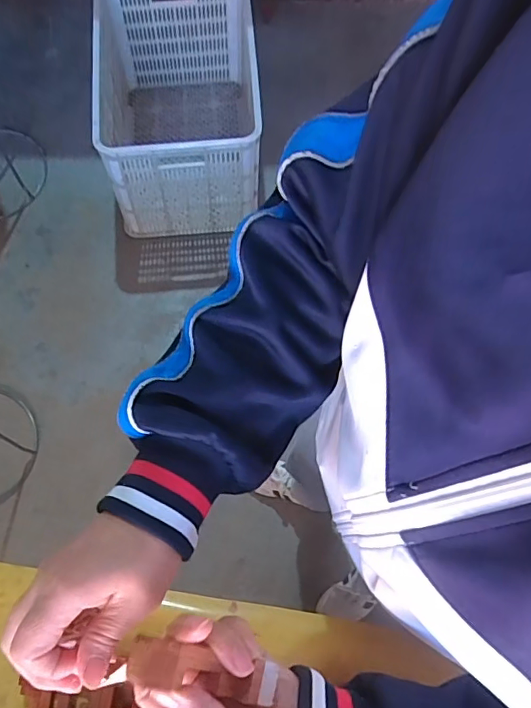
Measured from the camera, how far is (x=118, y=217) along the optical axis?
61.20 inches

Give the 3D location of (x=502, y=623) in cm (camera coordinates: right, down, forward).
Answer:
(10.0, 11.6, 20.2)

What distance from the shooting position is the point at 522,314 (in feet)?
0.673

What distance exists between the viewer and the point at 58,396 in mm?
1353

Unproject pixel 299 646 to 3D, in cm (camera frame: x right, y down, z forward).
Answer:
(3.7, 32.4, 50.6)

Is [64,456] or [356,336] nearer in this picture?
[356,336]

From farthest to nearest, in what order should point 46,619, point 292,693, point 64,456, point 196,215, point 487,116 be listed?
point 196,215 > point 64,456 > point 292,693 > point 46,619 > point 487,116

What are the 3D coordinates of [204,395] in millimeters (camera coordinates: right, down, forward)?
(-36, 28, 295)

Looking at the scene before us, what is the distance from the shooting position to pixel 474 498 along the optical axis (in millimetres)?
228

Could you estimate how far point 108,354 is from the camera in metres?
1.422

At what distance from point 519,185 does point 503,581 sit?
151mm

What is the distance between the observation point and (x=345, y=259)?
311mm

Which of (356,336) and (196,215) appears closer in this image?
(356,336)

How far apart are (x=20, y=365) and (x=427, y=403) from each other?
1.367m

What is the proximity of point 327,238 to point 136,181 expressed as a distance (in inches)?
48.25

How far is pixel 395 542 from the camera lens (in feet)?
0.812

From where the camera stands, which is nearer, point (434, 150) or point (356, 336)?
point (434, 150)

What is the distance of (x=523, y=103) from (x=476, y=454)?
131 millimetres

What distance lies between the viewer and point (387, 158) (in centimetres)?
26.0

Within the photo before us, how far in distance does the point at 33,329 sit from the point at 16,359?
9.8 centimetres

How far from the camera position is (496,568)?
0.209m

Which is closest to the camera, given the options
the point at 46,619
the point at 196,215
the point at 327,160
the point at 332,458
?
the point at 46,619

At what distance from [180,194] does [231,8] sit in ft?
1.829
